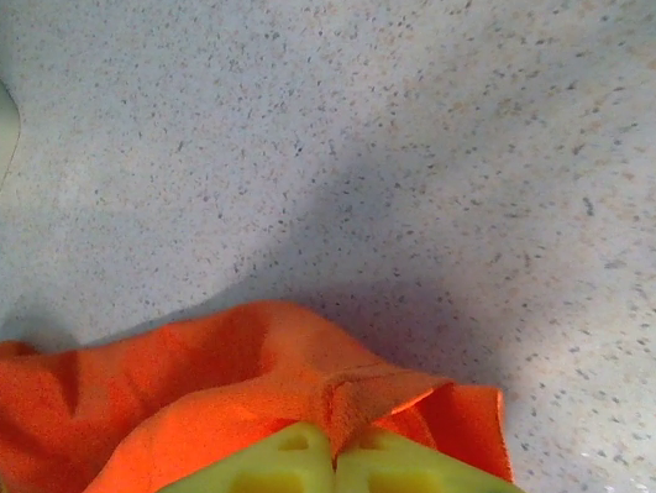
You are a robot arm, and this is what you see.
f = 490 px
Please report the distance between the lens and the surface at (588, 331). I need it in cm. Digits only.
19.8
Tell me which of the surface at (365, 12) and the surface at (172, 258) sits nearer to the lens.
surface at (365, 12)
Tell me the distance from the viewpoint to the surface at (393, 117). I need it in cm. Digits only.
24.5
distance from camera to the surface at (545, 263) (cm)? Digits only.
20.7
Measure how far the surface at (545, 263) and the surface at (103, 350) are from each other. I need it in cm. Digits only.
33.5
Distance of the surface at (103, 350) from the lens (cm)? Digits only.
38.4
